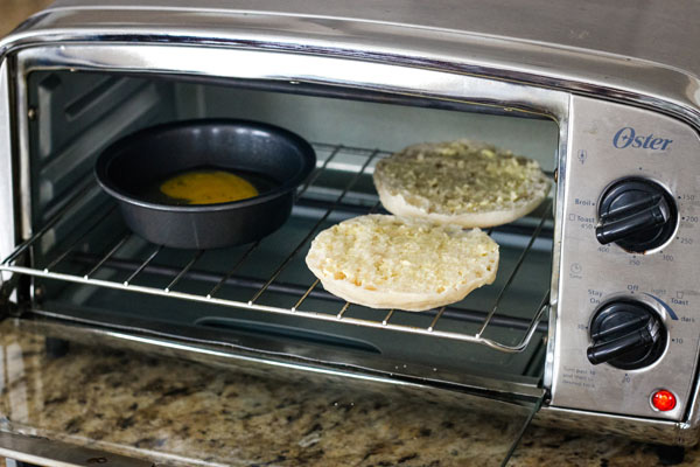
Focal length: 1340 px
Lengthwise, the black round cake pan at (195, 154) comes in at around 108 millimeters.
Taking its longest dimension, the egg yolk at (208, 187) measures about 51 millimeters.
A grasp on the black knob at (636, 215) requires a jaw opening of about 33 millimeters.
The longest side of the english muffin half at (401, 262) is approximately 90 millimeters.
From the lens, the egg yolk at (208, 187) is about 697 millimeters away.
